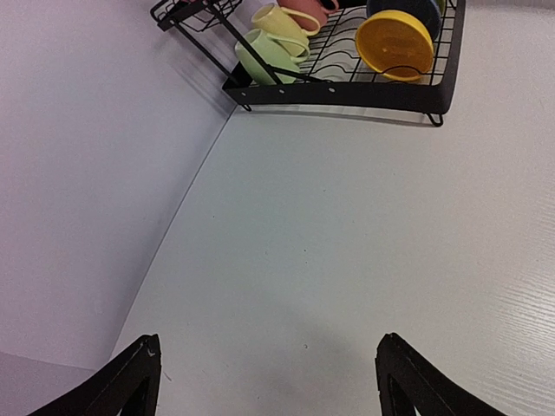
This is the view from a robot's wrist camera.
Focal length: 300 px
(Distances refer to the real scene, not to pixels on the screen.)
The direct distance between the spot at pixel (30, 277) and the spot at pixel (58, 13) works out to 46.7 cm.
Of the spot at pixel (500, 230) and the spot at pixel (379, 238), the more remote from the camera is the spot at pixel (379, 238).
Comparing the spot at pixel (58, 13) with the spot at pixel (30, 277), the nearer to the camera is the spot at pixel (58, 13).
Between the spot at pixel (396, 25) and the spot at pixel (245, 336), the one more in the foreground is the spot at pixel (396, 25).
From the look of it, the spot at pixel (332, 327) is 30.8 cm from the camera.
